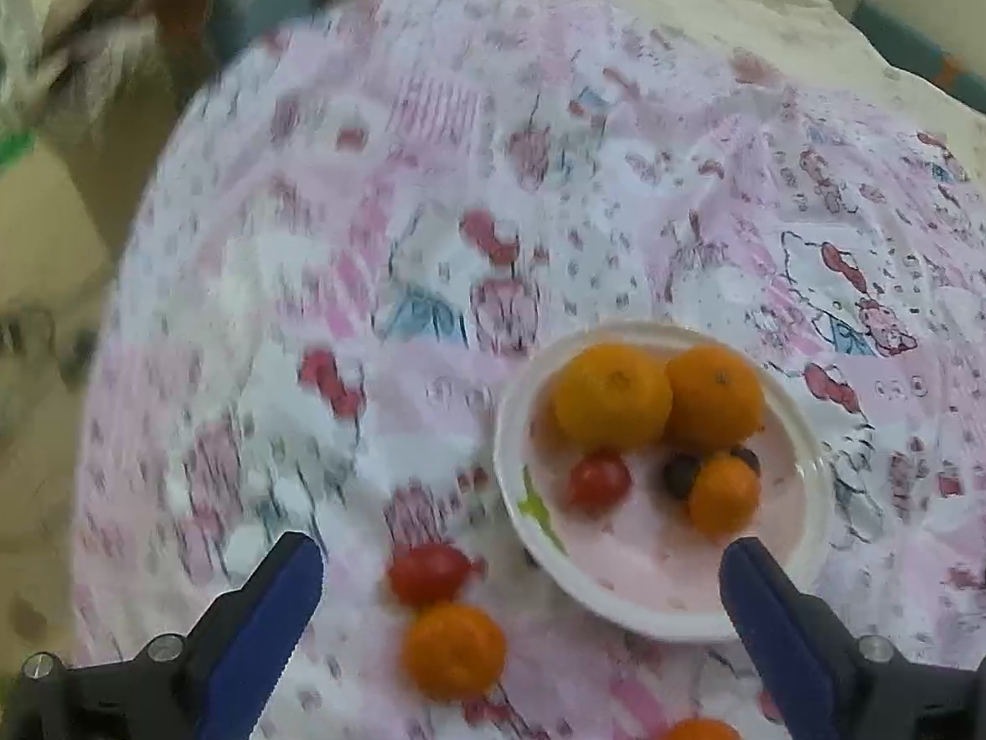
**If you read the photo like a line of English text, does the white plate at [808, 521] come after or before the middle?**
after

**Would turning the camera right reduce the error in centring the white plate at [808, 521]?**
yes

